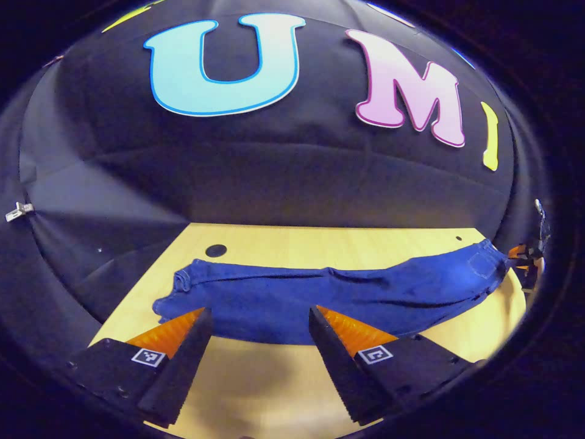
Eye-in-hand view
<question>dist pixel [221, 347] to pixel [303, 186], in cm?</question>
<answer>Approx. 40.1 cm</answer>
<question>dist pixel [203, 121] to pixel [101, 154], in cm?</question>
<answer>Approx. 34.2 cm</answer>
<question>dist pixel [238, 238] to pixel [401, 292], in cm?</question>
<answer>Approx. 42.6 cm</answer>
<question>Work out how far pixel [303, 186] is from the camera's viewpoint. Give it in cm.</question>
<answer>Approx. 44.9 cm</answer>
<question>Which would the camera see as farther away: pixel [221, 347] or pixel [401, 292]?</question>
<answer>Pixel [401, 292]</answer>
